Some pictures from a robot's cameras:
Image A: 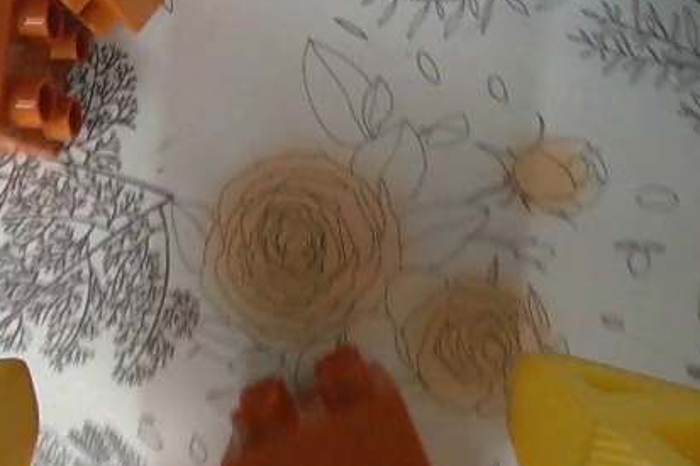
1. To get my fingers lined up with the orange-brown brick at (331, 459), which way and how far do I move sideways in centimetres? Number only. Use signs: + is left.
-0.9
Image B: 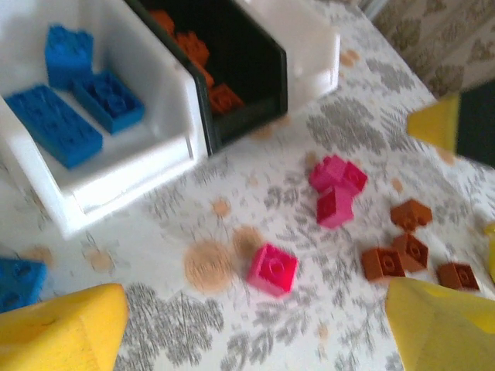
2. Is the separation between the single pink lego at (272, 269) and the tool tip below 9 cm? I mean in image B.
no
